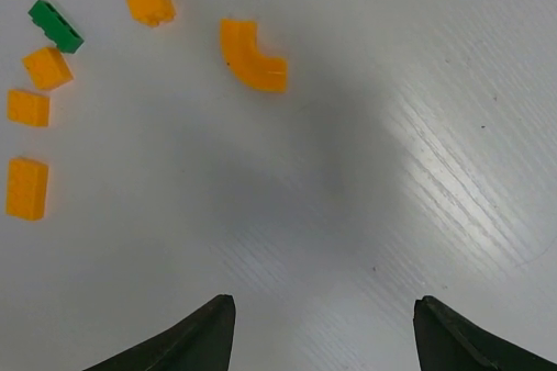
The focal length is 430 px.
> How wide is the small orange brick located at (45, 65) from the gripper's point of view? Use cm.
1.9 cm
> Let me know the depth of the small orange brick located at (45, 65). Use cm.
21.6 cm
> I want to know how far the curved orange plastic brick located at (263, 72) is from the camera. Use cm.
21.2 cm
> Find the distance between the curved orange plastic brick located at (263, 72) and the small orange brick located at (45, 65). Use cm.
11.1 cm
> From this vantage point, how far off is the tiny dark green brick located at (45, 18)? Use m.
0.211 m
